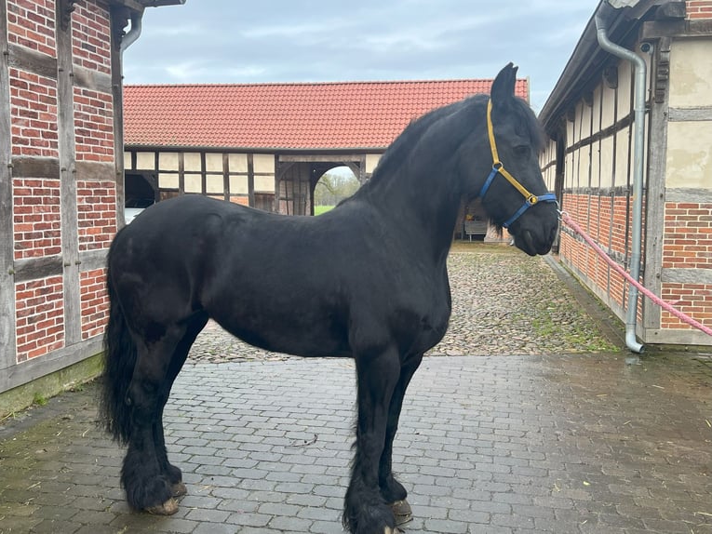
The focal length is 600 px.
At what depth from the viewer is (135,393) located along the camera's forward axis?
3376 millimetres

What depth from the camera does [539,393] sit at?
545cm

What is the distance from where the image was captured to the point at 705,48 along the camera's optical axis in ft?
21.8

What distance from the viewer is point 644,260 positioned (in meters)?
7.05

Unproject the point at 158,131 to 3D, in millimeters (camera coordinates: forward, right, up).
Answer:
(19839, -6507, 4467)

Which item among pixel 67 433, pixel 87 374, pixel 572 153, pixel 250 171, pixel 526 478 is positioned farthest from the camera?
pixel 250 171

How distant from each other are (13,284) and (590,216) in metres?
9.91

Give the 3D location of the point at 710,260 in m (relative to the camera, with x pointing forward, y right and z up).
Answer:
(6.83, 4.02, 0.07)

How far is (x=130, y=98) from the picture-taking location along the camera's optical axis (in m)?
22.1

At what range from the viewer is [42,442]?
4.20 m

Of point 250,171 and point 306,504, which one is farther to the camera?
point 250,171

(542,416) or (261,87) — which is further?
(261,87)

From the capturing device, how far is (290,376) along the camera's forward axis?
605 cm

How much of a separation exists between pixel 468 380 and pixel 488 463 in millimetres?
2017

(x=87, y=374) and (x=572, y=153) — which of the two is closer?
(x=87, y=374)

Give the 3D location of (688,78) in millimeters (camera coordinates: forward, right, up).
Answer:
(6745, 3723, 2112)

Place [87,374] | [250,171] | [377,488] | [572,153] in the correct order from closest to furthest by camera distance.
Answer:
[377,488]
[87,374]
[572,153]
[250,171]

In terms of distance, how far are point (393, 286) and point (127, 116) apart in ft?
66.5

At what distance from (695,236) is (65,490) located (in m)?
6.69

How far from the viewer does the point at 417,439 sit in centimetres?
436

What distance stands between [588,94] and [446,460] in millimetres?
9350

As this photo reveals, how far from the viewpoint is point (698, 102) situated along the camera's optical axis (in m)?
6.73

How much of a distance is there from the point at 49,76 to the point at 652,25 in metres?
6.08
